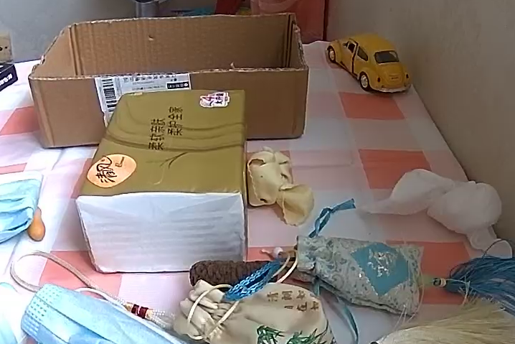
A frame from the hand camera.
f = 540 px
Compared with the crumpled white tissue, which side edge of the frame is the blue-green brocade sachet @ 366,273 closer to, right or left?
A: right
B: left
B
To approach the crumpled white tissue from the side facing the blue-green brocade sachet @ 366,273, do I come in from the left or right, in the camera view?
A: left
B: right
A
